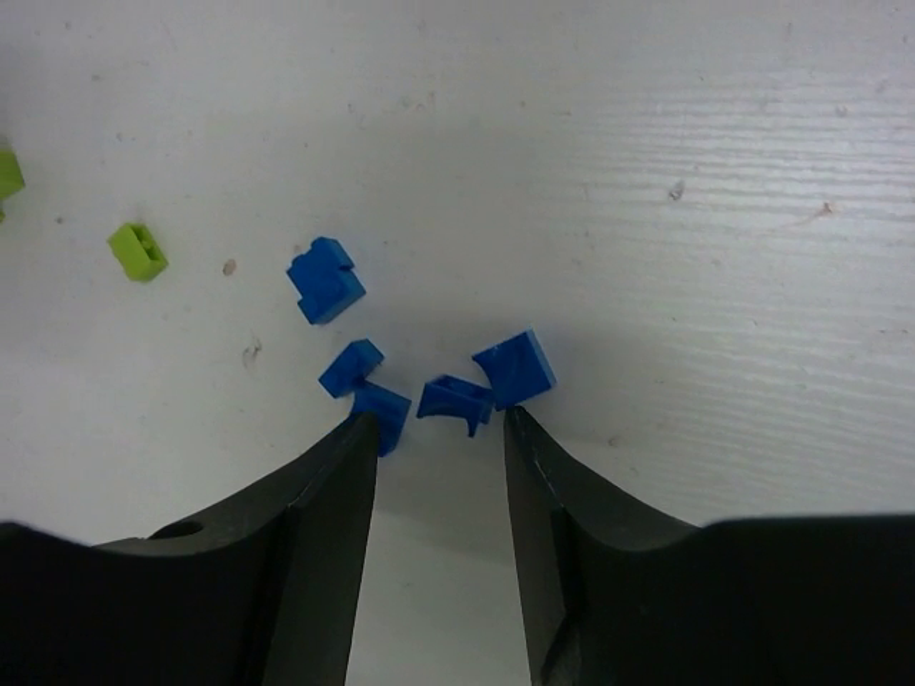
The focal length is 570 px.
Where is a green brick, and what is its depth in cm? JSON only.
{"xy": [135, 249], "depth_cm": 17.5}
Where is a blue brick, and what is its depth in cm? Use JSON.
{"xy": [516, 365], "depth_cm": 14.6}
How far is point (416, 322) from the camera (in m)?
0.158
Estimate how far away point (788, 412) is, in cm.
13.3
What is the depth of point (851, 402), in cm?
12.9
